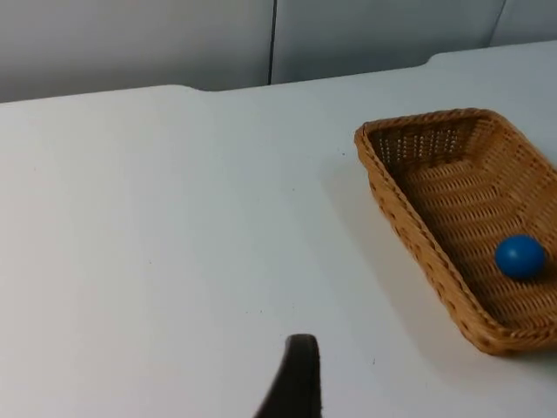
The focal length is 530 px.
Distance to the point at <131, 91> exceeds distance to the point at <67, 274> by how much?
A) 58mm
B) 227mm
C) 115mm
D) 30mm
B) 227mm
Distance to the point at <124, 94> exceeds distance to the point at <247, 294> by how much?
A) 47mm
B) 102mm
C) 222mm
C) 222mm
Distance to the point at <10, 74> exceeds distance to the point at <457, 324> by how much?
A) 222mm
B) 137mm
A) 222mm
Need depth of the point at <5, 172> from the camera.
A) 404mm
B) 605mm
B) 605mm
